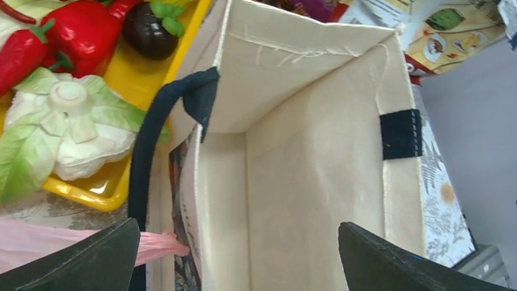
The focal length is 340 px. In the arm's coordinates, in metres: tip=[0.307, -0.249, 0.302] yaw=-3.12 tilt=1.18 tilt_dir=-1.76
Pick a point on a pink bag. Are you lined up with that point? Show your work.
Pink bag: at (3, 244)
Where the gripper would land, going straight down: (195, 239)
Error right in the image ≈ -0.100 m
Error up in the image ≈ -0.003 m
Image right, in the arm's axes = (cos(yaw), sin(yaw)) = (cos(-3.12), sin(-3.12)) = (-1.000, -0.022)
Image up, in the arm's axes = (-sin(yaw), cos(yaw)) = (0.022, -1.000)
Move = error right × image right + error up × image up = -0.100 × (-1.000, -0.022) + (-0.003) × (0.022, -1.000) = (0.100, 0.005) m
Target = tip + move = (0.307, -0.249) + (0.100, 0.005) = (0.407, -0.244) m
Distance to move = √(0.100² + 0.005²) = 0.100 m
Lined up (within 0.02 m)? 0.100 ≥ 0.02, so no
